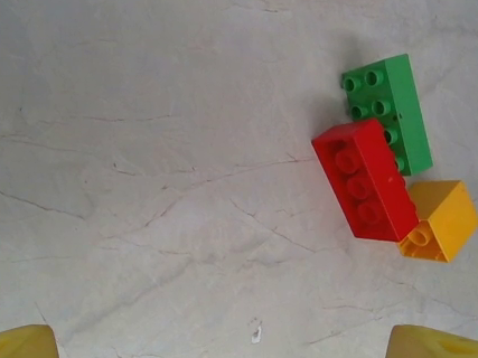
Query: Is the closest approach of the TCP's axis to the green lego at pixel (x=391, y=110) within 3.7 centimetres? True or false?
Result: false
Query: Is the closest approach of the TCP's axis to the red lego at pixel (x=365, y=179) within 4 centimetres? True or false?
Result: false
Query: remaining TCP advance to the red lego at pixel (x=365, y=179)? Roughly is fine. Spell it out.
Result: fourteen centimetres
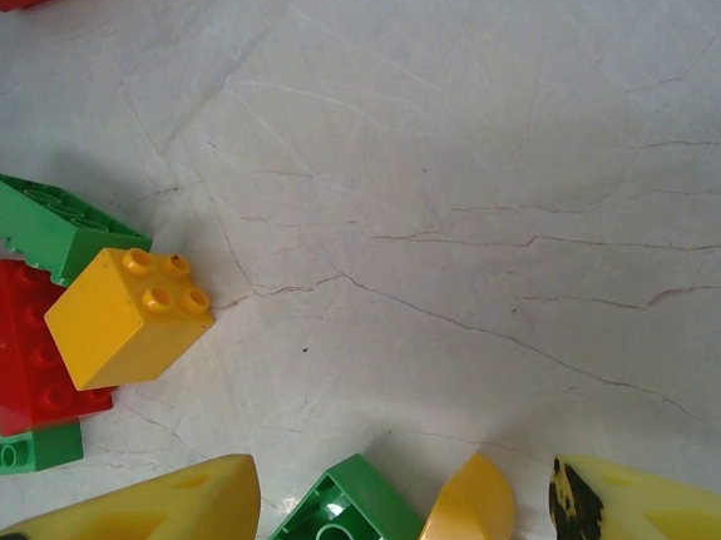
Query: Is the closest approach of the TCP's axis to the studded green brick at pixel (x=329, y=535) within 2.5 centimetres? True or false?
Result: false
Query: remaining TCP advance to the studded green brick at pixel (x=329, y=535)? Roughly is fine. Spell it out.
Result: three centimetres
